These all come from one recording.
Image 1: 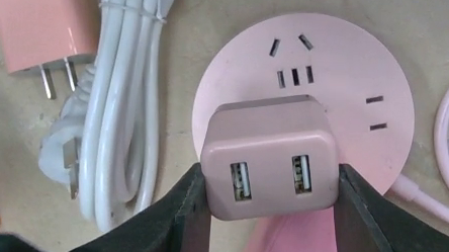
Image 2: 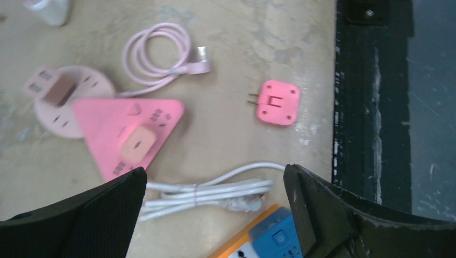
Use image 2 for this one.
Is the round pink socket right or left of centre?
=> left
